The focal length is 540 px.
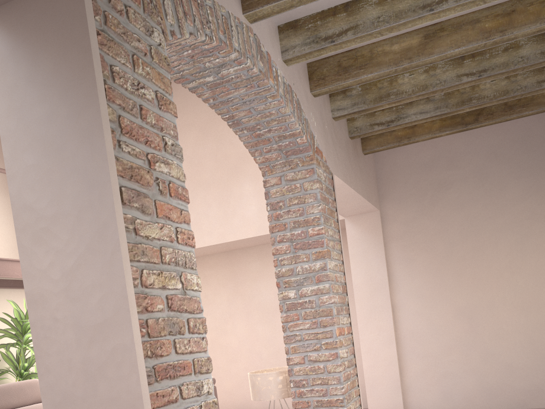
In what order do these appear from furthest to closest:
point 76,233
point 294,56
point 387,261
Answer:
point 387,261 > point 294,56 > point 76,233

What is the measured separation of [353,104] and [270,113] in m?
1.16

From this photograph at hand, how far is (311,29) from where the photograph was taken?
344cm

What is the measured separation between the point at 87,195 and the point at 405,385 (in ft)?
15.5

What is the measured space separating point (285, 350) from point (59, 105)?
2.41 metres

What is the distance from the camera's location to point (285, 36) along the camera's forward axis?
3.50m

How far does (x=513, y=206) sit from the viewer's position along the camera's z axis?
17.8ft

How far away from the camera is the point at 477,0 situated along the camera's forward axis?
313cm

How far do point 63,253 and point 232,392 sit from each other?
19.0 feet

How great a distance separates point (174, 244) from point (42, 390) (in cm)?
65

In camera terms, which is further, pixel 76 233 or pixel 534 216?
pixel 534 216

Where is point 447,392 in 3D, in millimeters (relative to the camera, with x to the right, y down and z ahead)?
(1852, 1928, 5328)

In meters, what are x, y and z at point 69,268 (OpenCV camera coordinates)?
(-0.62, 0.19, 1.66)

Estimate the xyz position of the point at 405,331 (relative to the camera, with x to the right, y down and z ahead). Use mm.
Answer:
(1431, 1326, 5608)

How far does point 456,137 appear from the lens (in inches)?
227

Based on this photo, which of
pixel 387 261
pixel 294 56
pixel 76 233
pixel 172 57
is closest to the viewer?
pixel 76 233

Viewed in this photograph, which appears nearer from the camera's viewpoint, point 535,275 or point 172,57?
point 172,57

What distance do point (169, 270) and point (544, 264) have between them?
456 centimetres

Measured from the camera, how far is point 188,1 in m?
2.43

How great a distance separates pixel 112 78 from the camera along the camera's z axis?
70.9 inches

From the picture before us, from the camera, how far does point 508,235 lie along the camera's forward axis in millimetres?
5404

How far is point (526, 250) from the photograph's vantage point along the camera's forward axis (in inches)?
209
